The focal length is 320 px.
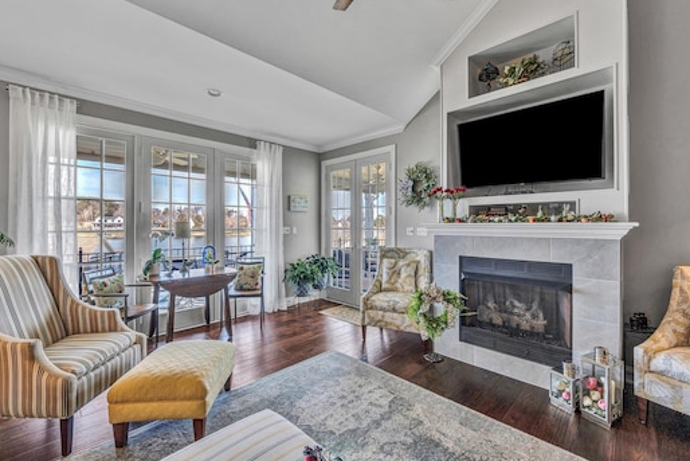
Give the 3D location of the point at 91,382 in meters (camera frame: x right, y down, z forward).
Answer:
(-1.43, 0.86, 1.81)

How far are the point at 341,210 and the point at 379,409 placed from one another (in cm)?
320

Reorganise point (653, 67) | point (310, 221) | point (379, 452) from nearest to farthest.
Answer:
point (379, 452) → point (653, 67) → point (310, 221)

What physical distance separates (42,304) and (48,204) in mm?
1157

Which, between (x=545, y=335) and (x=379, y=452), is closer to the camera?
(x=379, y=452)

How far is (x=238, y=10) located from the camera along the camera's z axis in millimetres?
2032

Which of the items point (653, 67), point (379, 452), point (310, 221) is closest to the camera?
point (379, 452)

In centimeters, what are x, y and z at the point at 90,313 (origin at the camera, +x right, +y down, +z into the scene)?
(-182, 59, 227)

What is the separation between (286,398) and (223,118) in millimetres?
3213

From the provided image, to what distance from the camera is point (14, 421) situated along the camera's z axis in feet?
6.59

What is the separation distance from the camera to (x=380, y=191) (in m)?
4.38

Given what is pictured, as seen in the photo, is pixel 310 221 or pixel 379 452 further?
pixel 310 221

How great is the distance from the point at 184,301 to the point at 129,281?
2.10 ft

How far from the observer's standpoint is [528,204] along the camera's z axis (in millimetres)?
2621

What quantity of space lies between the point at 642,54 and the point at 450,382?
2925 mm

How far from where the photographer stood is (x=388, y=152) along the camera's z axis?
427 centimetres

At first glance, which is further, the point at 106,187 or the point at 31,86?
the point at 106,187

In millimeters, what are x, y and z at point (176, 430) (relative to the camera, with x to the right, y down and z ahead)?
(-1000, 1184, 1899)

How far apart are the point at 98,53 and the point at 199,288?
211cm

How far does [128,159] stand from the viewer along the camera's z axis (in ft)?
11.1

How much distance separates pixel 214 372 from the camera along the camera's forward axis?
1819 millimetres

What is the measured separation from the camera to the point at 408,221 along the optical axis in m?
4.04

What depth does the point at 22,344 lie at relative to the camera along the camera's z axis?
1.62 meters
